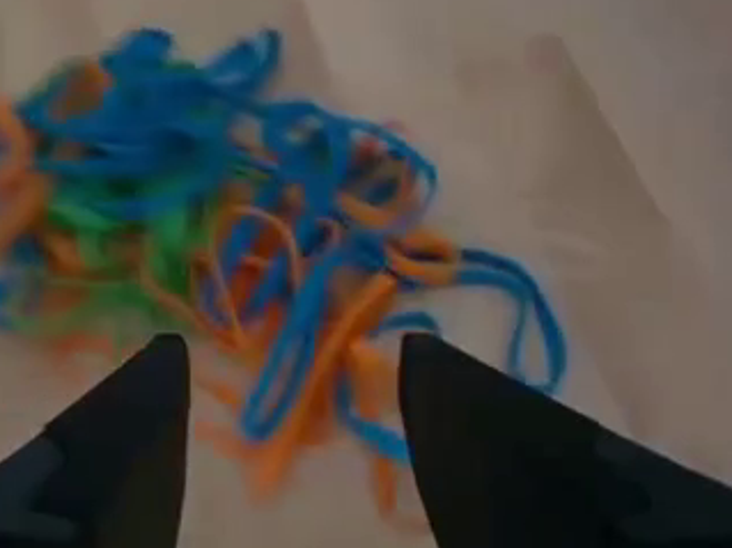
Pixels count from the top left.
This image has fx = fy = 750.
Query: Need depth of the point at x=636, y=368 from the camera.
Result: 0.251 metres
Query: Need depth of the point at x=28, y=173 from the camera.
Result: 0.234 metres
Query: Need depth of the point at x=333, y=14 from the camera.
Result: 0.299 metres
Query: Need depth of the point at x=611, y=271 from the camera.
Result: 0.262 metres
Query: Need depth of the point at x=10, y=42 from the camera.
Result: 0.295 metres
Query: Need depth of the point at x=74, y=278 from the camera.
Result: 0.246 metres
